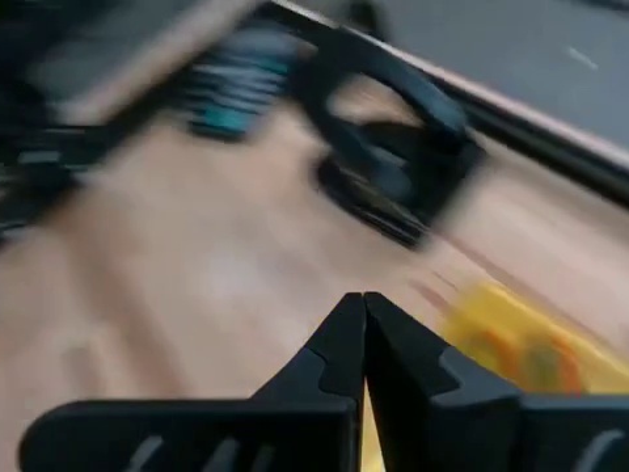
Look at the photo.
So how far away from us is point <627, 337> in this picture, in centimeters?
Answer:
around 24 cm
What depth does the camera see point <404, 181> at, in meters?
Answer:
around 0.32 m
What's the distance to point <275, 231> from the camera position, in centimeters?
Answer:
around 37 cm
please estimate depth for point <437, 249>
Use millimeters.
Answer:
around 313 mm
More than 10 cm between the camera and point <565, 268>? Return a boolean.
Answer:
true
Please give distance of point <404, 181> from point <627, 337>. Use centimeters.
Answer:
around 17 cm
